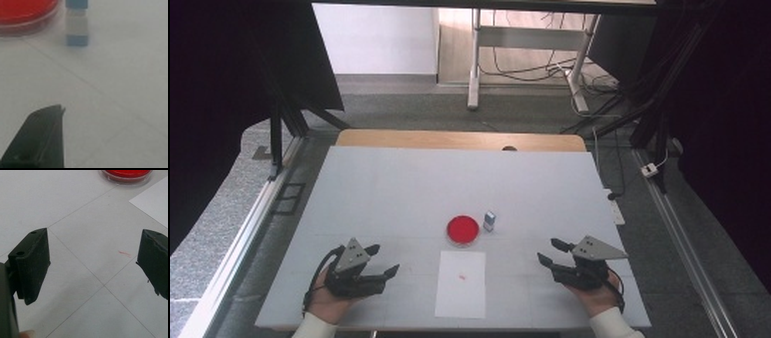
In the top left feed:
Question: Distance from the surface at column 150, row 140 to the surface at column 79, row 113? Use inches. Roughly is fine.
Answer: approx. 2 in

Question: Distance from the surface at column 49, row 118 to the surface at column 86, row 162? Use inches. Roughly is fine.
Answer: approx. 3 in

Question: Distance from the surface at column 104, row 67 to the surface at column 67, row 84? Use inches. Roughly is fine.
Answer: approx. 1 in

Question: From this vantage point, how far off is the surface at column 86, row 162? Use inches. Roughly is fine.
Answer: approx. 6 in

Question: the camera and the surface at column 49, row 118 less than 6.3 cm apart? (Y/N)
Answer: N

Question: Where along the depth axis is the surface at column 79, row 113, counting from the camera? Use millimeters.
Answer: approx. 191 mm

